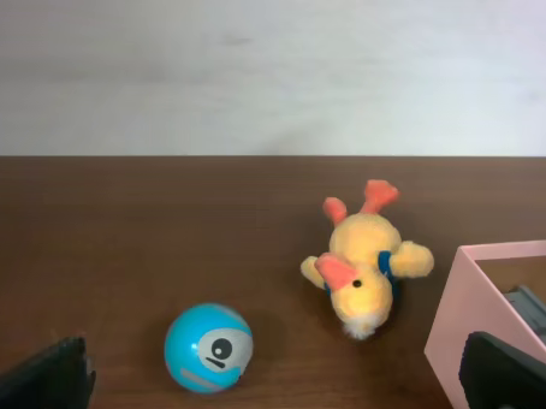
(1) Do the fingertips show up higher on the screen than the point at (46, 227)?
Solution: No.
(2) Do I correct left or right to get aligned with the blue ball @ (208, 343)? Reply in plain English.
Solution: Easy: left.
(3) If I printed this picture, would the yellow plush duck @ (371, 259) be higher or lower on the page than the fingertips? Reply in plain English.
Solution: The yellow plush duck @ (371, 259) is higher in the picture.
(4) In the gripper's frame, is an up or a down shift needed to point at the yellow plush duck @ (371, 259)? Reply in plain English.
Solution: Go down.
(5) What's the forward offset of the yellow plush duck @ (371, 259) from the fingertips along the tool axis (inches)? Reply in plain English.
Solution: Estimated 8.2 inches.
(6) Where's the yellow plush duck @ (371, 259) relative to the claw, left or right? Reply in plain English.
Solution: It's right for the yellow plush duck @ (371, 259).
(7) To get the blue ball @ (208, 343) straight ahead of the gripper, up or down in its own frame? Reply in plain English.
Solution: The gripper should go down.
